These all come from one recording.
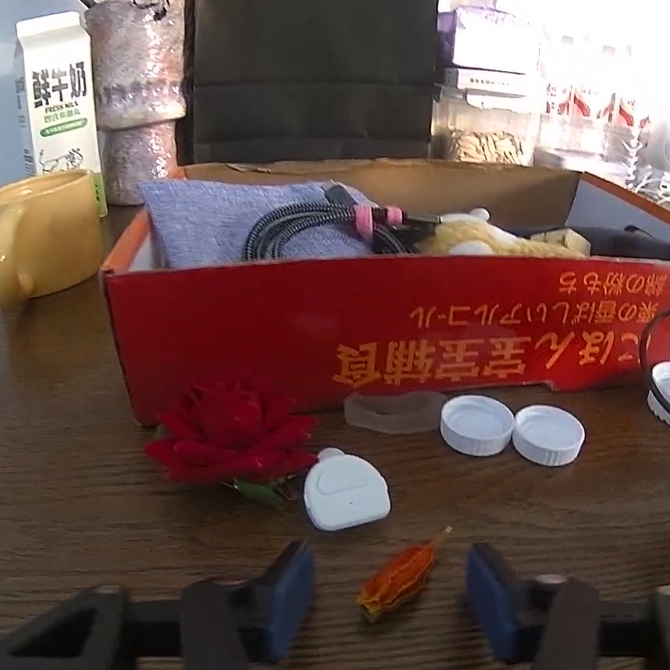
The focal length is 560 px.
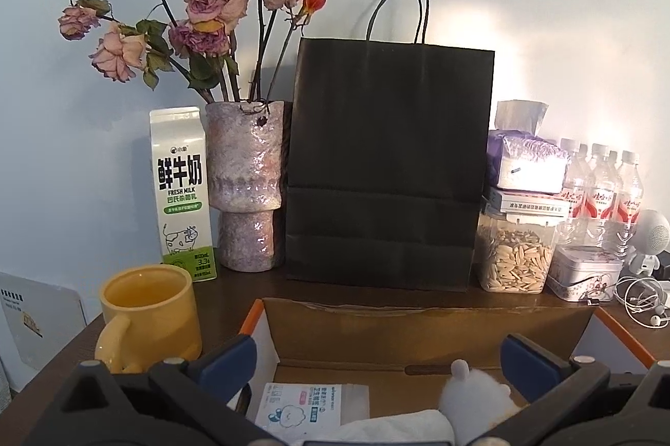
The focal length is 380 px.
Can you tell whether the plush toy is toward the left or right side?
right
